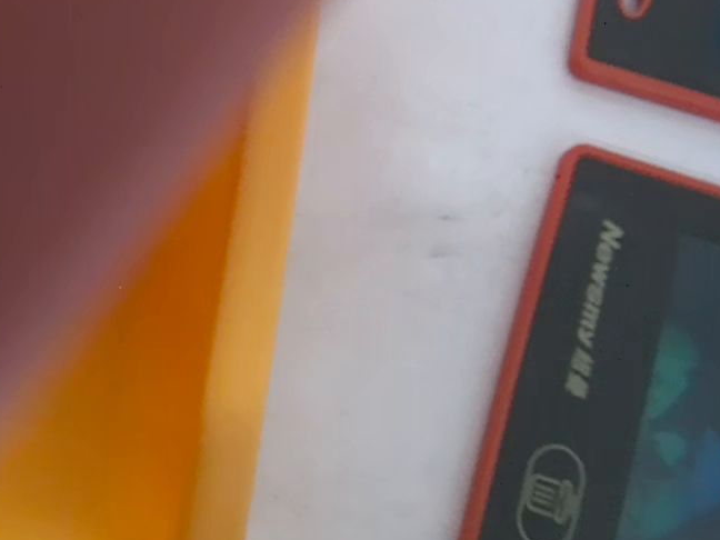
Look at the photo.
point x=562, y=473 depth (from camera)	16.2 cm
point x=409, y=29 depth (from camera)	17.3 cm
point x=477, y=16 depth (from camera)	17.6 cm
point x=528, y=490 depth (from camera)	16.1 cm
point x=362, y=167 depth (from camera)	16.7 cm
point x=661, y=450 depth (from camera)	16.6 cm
